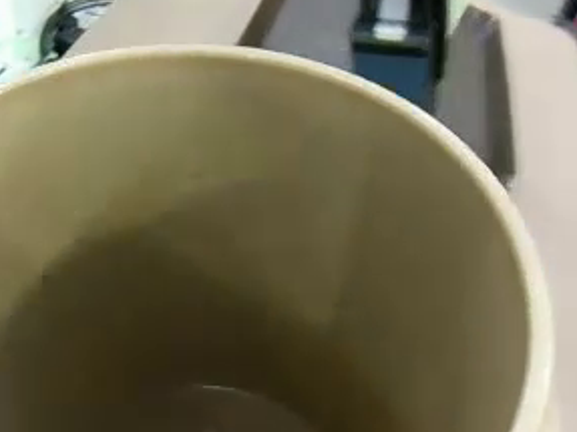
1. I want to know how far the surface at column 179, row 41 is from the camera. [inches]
29.2 inches
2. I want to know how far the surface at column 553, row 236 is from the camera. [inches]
25.4 inches
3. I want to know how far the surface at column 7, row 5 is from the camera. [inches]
34.9 inches
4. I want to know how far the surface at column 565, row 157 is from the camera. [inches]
29.8 inches
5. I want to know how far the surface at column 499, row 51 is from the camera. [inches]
34.0 inches
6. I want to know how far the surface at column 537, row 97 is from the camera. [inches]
33.2 inches
